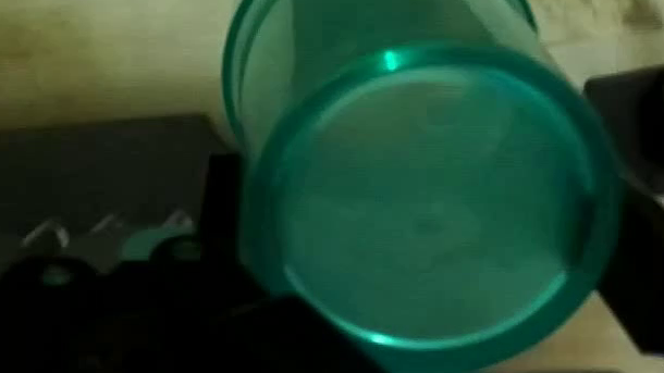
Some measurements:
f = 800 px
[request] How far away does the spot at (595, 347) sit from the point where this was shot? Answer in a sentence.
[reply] I'd say 44.0 centimetres.
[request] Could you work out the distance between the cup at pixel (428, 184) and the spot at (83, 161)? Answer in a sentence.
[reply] I get 25.7 centimetres.
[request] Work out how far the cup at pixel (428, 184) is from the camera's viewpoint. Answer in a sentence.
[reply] It's about 15.2 centimetres away.
